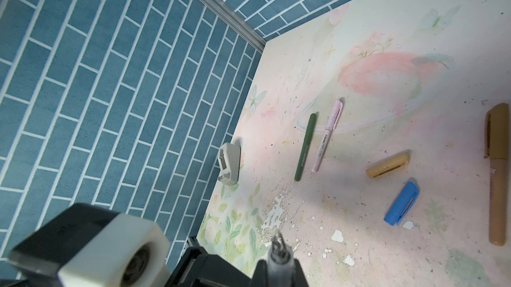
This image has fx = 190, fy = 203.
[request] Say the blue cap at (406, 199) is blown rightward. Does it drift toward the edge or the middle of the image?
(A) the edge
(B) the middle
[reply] (A) the edge
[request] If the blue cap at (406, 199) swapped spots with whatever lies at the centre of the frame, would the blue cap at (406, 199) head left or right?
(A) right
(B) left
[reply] (B) left
